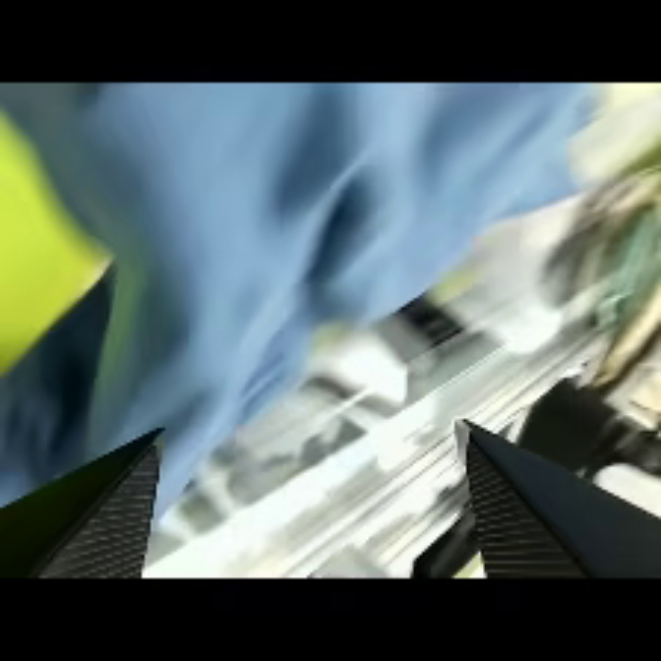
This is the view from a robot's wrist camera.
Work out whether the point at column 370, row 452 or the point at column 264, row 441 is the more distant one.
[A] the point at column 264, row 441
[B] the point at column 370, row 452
B

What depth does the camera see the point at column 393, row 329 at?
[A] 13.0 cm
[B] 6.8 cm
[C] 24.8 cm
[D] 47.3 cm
D

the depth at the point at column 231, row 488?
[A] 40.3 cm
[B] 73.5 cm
A

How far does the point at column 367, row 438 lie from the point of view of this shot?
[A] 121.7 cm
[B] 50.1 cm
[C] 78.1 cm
B

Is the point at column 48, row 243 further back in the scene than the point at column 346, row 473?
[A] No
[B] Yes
A

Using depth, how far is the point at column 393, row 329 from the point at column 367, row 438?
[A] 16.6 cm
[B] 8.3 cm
B

